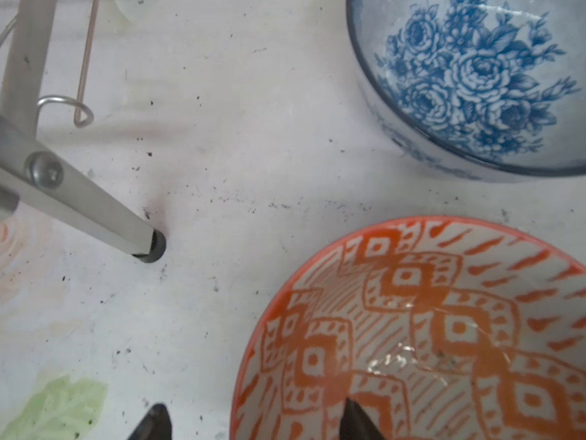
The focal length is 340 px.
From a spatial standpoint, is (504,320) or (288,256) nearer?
(504,320)

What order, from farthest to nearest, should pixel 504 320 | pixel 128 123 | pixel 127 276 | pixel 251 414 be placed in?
1. pixel 128 123
2. pixel 127 276
3. pixel 504 320
4. pixel 251 414

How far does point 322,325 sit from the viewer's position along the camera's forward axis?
0.131 meters

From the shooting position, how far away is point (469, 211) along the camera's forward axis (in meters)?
0.167

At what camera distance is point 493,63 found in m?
0.173

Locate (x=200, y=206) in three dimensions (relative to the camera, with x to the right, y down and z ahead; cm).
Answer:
(-4.7, -0.6, 16.5)

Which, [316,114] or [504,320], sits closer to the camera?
[504,320]

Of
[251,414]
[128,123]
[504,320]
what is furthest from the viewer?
[128,123]

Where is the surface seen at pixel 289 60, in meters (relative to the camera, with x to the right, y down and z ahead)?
(-0.003, -0.081, 0.187)

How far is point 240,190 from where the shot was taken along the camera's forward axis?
0.168 meters

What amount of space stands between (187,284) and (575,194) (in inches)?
7.15

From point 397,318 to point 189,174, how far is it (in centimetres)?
11.5

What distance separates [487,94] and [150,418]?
0.184 m

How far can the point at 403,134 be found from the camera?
12.5 cm

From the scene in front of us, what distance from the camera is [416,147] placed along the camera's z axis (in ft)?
0.411

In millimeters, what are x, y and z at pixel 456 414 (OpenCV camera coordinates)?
(61, 69, 135)

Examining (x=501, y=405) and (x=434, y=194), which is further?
(x=434, y=194)

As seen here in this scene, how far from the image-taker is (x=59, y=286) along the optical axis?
0.155 meters

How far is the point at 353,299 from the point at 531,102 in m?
0.117

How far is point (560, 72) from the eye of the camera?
163mm

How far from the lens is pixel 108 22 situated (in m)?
0.195

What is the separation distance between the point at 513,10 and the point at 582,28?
0.027m

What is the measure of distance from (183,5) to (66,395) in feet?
0.673
